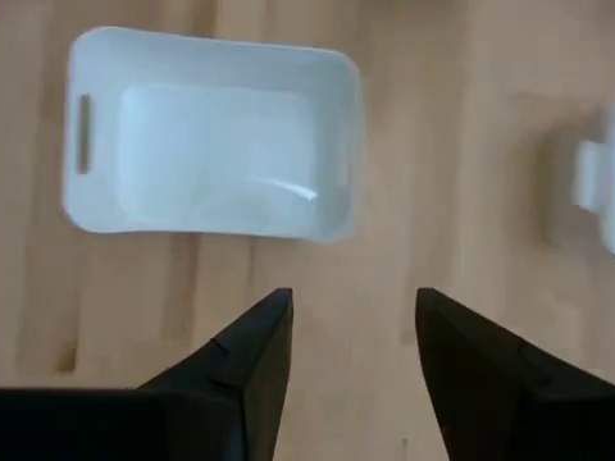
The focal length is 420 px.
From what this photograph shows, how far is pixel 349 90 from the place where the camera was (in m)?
0.331

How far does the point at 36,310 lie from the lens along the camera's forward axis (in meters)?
0.343

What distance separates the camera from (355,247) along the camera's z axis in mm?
379

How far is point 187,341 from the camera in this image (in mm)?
358

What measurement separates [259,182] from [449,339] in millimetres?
299

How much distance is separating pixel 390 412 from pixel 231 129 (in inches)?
11.57

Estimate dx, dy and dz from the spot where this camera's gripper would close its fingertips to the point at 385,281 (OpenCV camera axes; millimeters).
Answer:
(59, 28, 273)

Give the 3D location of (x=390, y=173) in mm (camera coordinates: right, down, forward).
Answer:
(77, -53, 384)

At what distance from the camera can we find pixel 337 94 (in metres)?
0.346

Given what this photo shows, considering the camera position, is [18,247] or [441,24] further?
[441,24]

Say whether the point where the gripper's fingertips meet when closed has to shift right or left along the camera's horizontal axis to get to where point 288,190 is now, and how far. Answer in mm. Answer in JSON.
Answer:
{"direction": "left", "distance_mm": 29}

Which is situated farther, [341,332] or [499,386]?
[341,332]

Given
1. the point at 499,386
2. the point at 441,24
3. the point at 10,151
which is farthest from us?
the point at 441,24

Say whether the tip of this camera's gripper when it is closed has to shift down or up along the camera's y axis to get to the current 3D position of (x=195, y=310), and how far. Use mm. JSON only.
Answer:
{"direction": "down", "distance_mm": 50}

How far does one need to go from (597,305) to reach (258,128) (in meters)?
0.379

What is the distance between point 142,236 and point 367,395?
0.244 metres

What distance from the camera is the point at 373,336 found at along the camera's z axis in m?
0.380

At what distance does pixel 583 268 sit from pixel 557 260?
30 millimetres

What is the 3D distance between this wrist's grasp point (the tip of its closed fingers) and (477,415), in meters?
0.043

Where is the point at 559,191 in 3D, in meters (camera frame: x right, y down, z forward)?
(0.242, -0.038, 0.391)

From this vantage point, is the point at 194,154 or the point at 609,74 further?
the point at 609,74

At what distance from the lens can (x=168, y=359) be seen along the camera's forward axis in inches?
14.01

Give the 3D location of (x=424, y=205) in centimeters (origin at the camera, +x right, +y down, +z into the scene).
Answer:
(11.0, -2.3, 38.8)

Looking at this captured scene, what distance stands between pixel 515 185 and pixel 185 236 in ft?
1.035

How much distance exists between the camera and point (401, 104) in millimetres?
386

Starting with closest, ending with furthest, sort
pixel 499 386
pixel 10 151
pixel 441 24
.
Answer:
pixel 499 386 < pixel 10 151 < pixel 441 24

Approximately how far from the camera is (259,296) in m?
0.367
